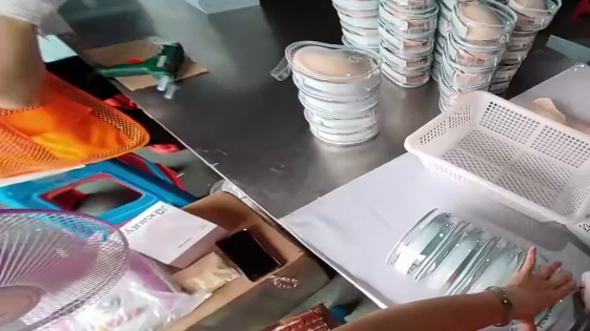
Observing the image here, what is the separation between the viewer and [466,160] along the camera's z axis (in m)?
0.730

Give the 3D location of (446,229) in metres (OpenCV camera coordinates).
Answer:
(0.224, 0.137, 0.506)

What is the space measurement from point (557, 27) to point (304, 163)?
9.713 feet

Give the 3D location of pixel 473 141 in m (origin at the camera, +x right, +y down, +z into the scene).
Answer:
(0.412, -0.090, 0.767)

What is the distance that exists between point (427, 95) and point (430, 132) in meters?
0.393

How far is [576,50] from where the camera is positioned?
42.68 inches

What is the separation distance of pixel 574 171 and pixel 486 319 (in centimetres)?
56.6

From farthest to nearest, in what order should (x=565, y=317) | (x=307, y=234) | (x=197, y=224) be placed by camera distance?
(x=197, y=224) → (x=307, y=234) → (x=565, y=317)

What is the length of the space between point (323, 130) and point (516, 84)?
683 mm

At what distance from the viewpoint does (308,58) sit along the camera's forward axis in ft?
2.312

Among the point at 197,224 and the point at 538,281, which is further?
the point at 197,224

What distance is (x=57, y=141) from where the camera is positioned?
4.358 feet

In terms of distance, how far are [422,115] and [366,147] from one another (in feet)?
0.998

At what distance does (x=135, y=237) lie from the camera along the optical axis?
3.588 ft

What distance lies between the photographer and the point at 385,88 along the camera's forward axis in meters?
1.055

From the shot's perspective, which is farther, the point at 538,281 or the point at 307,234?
the point at 307,234

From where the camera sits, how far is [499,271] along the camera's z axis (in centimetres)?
43.5

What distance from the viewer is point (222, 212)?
1.147 m

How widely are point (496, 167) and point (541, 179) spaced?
0.115 m

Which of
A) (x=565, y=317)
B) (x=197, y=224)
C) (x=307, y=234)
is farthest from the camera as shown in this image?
(x=197, y=224)

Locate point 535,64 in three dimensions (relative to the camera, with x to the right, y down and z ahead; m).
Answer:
(0.799, -0.507, 1.014)

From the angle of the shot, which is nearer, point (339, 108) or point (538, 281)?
point (538, 281)

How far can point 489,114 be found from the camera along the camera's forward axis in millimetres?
741
